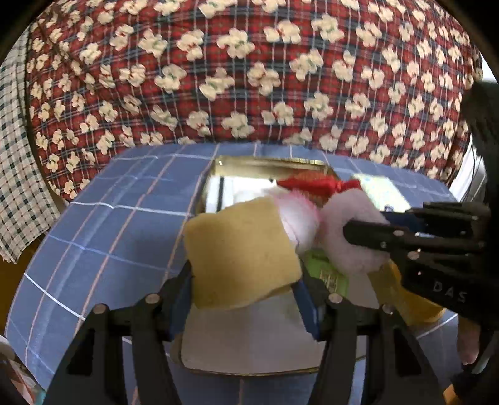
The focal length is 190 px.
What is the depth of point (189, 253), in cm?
10.4
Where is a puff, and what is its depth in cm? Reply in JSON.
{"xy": [356, 207], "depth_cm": 12.6}
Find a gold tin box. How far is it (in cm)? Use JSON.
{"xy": [268, 162], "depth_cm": 30.1}
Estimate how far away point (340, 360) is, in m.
0.041
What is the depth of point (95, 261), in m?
0.185
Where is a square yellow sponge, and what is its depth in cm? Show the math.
Pixel: (240, 252)
Opposite edges: (192, 268), (289, 241)
Size in pixels = √((289 - 192)² + (268 - 241)²) = 101 px
Physical size ≈ 5.6 cm
Depth = focal length × physical size / size in pixels = 190 × 5.6 / 101 = 10.5 cm
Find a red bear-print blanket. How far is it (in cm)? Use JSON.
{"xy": [249, 78], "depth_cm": 33.1}
